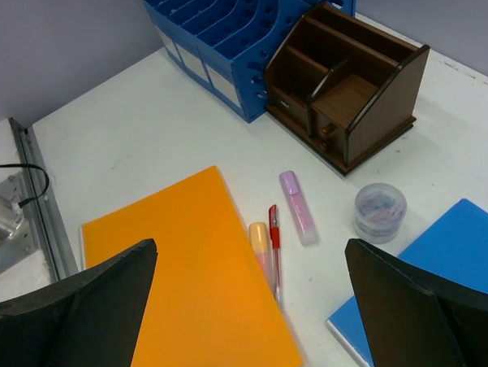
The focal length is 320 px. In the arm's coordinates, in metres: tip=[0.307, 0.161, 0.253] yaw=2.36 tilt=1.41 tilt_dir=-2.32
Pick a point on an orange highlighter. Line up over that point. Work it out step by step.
Orange highlighter: at (260, 241)
Going straight down, the gripper lands at: (298, 335)
Gap right in the picture ~ -0.039 m
Gap up in the picture ~ 0.115 m
Picture right, in the arm's axes = (cos(yaw), sin(yaw)) = (cos(2.36), sin(2.36)) = (-0.710, 0.704)
Picture up, in the arm's axes = (-sin(yaw), cos(yaw)) = (-0.704, -0.710)
Move = gap right * picture right + gap up * picture up = -0.039 * (-0.710, 0.704) + 0.115 * (-0.704, -0.710) = (-0.053, -0.109) m
Goal = tip + move = (0.307, 0.161) + (-0.053, -0.109) = (0.254, 0.052) m
Length of the move = sqrt((-0.053)**2 + (-0.109)**2) = 0.121 m
Lined up already (within 0.02 m)? 0.121 >= 0.02, so no
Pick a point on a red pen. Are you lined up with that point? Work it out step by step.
Red pen: at (276, 249)
Going straight down, the gripper lands at: (298, 335)
Gap right in the picture ~ -0.020 m
Gap up in the picture ~ 0.105 m
Picture right, in the arm's axes = (cos(yaw), sin(yaw)) = (cos(2.36), sin(2.36)) = (-0.710, 0.704)
Picture up, in the arm's axes = (-sin(yaw), cos(yaw)) = (-0.704, -0.710)
Move = gap right * picture right + gap up * picture up = -0.020 * (-0.710, 0.704) + 0.105 * (-0.704, -0.710) = (-0.060, -0.089) m
Goal = tip + move = (0.307, 0.161) + (-0.060, -0.089) = (0.247, 0.072) m
Length of the move = sqrt((-0.060)**2 + (-0.089)**2) = 0.107 m
Lined up (within 0.02 m)? 0.107 >= 0.02, so no
